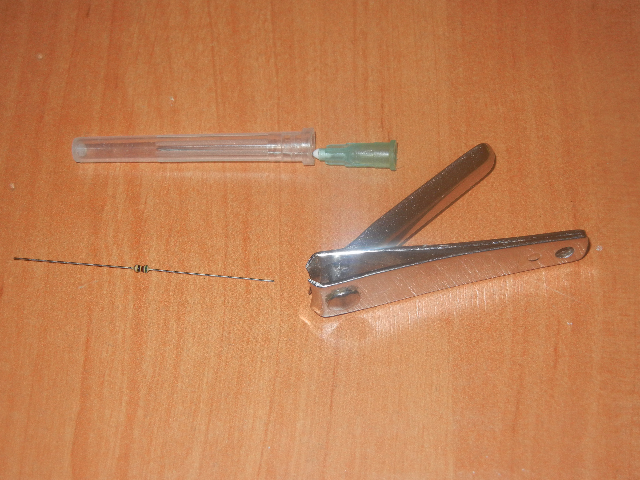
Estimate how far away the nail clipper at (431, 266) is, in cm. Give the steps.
Opposite edges: (309, 293), (585, 232)
Actual span ≈ 6.4 cm
Span in the image = √((585 - 309)² + (293 - 232)²) = 283 px
Focal length ≈ 1090 px
Depth = focal length × actual span / span in the image = 1090 × 6.4 / 283 = 24.7 cm
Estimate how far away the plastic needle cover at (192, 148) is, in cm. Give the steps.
Opposite edges: (71, 145), (315, 145)
Actual span ≈ 5.9 cm
Span in the image = 315 - 71 = 244 px
Depth = focal length × actual span / span in the image = 1090 × 5.9 / 244 = 26.4 cm
